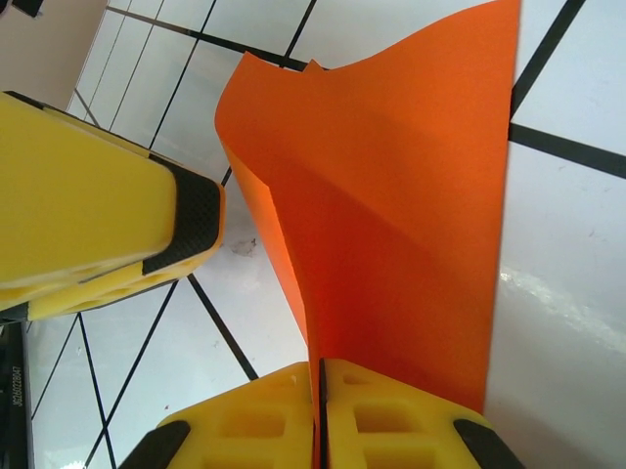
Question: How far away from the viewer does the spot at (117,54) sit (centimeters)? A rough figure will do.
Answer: Roughly 35 centimeters

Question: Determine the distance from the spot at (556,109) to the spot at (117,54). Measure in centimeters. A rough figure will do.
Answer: Roughly 39 centimeters

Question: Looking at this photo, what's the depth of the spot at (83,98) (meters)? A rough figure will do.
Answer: Roughly 0.41 meters

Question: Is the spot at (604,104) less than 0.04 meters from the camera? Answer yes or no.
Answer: No

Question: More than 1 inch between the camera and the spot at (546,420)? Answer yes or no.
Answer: Yes

